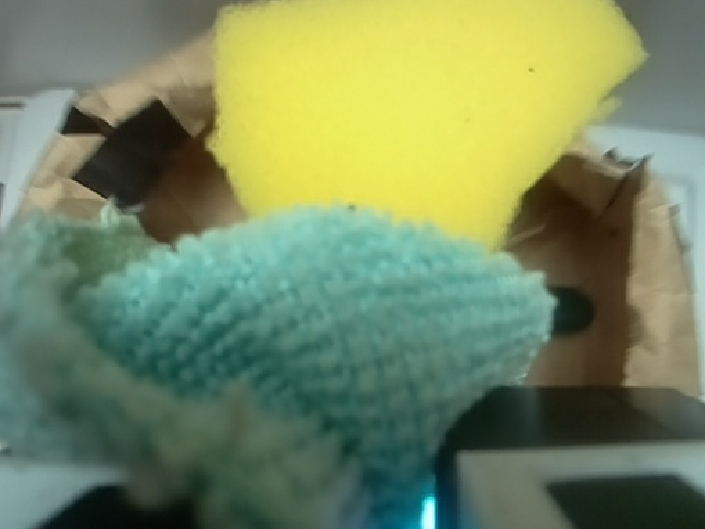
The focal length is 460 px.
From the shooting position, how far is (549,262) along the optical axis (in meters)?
0.219

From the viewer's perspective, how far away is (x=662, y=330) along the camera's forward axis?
12.7 centimetres

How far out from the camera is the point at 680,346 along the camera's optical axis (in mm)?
128

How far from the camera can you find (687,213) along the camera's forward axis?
23.6cm

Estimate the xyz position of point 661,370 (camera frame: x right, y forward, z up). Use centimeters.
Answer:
(9.1, 12.8, -3.1)

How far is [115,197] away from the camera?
0.155 metres

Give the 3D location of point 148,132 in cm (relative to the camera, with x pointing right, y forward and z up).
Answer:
(-7.2, 15.9, 4.6)

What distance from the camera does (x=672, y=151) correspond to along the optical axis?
0.240 metres

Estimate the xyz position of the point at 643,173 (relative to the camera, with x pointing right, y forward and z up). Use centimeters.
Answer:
(9.6, 14.4, 3.0)

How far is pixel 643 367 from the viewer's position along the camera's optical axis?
0.130m

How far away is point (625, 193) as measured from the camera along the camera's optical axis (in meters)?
0.151

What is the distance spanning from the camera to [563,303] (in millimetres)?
216
